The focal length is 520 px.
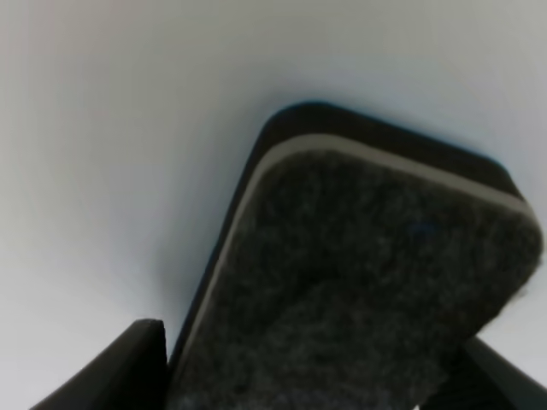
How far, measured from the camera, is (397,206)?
86mm

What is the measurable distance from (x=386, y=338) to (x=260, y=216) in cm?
3.4

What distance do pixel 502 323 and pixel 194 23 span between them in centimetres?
9.8

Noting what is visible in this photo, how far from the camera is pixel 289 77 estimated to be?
10.2 centimetres

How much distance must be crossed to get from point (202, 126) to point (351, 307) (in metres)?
0.048

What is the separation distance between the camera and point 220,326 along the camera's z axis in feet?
0.322

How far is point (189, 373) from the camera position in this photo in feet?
0.339

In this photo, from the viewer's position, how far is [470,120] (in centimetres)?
10.3

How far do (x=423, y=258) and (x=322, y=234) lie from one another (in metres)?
0.018

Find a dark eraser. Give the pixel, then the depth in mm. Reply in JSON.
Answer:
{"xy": [367, 265], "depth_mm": 91}

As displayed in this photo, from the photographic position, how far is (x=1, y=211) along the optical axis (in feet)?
0.409

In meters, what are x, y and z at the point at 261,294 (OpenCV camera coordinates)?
(-0.003, 0.016, 0.095)

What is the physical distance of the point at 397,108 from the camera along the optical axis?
104mm

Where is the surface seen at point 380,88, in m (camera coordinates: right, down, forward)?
(0.020, -0.024, 0.102)

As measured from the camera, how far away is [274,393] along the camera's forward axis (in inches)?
4.10
